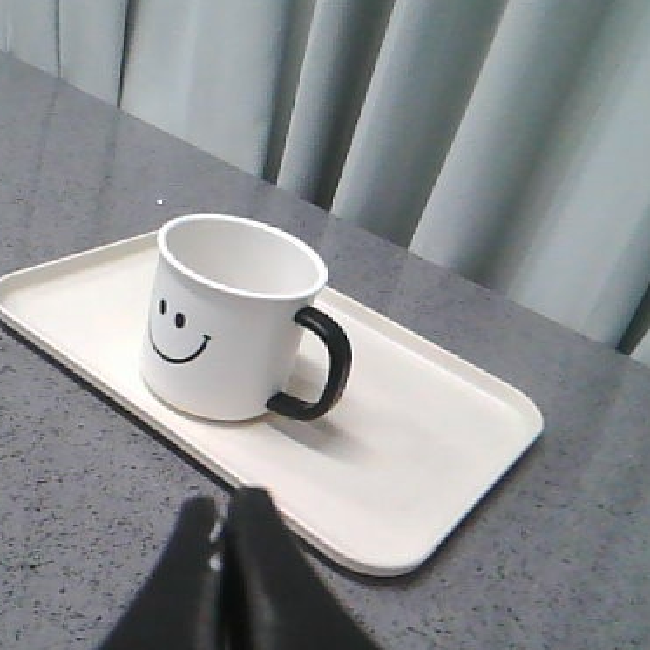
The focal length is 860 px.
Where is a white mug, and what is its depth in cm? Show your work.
Pixel: (215, 312)
Edge pixels: (149, 307), (344, 334)
Size in the image = √((344 − 149)² + (334 − 307)²) = 197 px
Actual size ≈ 10.5 cm
Distance = focal length × actual size ÷ size in the image = 860 × 10.5 ÷ 197 = 45.8 cm
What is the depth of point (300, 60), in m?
0.787
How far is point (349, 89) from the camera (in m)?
0.774
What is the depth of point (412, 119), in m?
0.743
